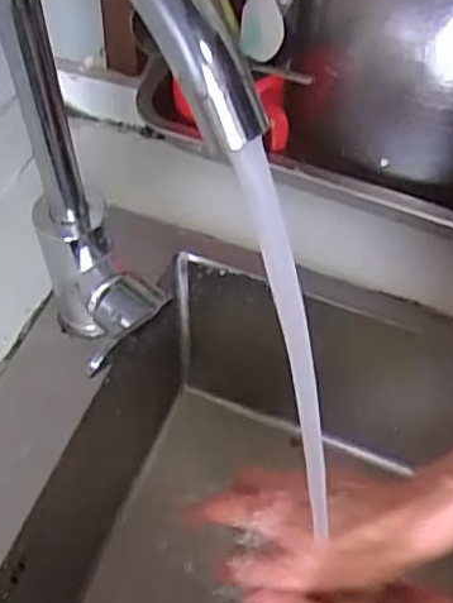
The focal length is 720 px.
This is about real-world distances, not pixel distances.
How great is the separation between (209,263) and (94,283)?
0.425 feet

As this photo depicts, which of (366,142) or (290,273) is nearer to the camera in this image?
(290,273)

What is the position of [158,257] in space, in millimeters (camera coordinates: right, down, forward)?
(-60, -39, 634)

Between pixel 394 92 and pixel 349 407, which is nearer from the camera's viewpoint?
pixel 394 92

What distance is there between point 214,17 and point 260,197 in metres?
0.06

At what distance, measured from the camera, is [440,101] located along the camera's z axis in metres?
0.49

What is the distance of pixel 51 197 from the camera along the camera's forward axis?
1.411 feet

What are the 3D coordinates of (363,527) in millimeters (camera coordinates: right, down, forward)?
(81, 133, 426)

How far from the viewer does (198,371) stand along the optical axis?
0.76 metres

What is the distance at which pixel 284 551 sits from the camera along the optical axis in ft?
1.45

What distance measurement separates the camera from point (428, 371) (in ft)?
1.89

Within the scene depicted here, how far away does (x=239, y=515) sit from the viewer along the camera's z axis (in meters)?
0.48

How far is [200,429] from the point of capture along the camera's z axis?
0.68 metres

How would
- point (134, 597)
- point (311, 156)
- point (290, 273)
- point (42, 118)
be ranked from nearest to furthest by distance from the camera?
1. point (290, 273)
2. point (42, 118)
3. point (311, 156)
4. point (134, 597)

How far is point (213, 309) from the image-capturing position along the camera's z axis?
0.63m

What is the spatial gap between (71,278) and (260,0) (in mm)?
213

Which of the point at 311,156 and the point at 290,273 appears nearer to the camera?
the point at 290,273

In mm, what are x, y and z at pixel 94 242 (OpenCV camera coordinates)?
(-85, -38, 459)

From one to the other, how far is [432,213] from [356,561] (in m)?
0.25

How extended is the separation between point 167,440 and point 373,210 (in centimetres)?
27.8

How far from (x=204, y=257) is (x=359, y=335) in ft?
0.45

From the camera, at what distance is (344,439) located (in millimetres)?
690

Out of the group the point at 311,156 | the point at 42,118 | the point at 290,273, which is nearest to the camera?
the point at 290,273
